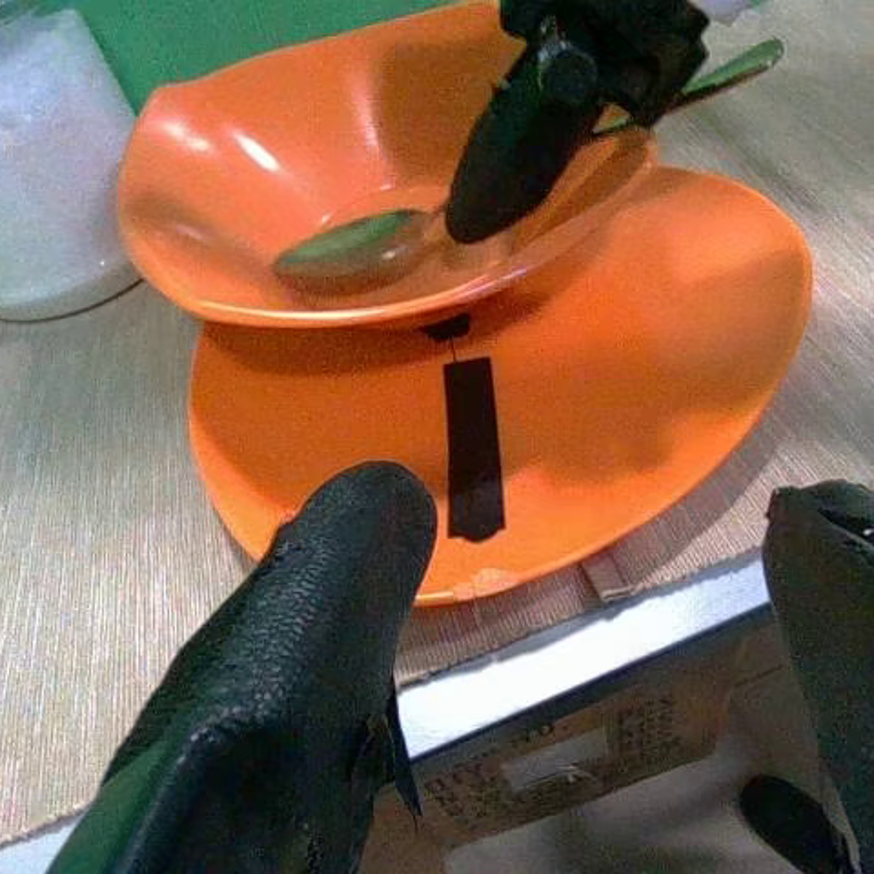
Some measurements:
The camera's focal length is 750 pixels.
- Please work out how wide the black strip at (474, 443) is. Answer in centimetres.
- About 1.6 centimetres across.
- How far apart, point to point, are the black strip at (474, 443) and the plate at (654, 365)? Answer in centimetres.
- It comes to 6.6 centimetres.
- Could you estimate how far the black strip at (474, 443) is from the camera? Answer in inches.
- Depth: 9.4 inches.
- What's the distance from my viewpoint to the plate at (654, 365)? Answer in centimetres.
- I'd estimate 25.0 centimetres.
